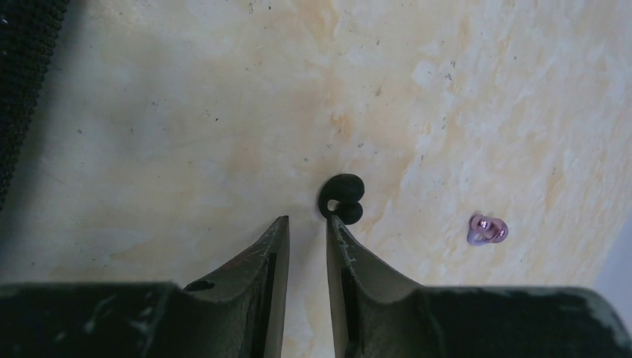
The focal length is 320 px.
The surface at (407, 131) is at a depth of 17.4cm.
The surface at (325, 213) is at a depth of 15.9cm.
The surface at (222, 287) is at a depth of 7.2cm.
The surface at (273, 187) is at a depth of 14.4cm.
